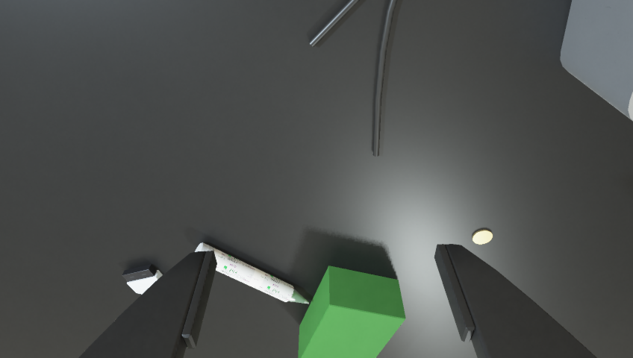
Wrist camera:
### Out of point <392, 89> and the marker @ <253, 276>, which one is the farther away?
The marker @ <253, 276>.

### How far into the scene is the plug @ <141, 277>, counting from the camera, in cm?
~41.1 centimetres.

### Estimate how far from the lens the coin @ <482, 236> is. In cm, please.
~37.8 centimetres.

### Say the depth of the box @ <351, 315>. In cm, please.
~38.0 centimetres.

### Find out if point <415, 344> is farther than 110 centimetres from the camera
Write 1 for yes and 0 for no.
0

